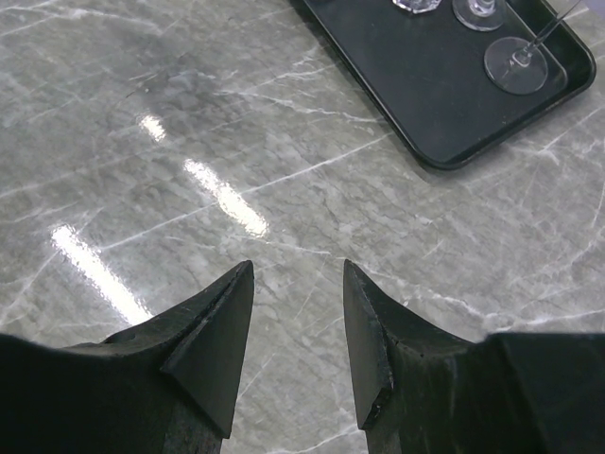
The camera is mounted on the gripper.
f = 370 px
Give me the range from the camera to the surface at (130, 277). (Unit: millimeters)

About 329 mm

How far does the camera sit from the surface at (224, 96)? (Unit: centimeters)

About 37.9 cm

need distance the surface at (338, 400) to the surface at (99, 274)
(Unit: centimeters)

About 23.7 cm

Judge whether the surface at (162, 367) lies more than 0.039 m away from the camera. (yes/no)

Yes

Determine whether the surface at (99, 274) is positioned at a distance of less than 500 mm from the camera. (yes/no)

Yes

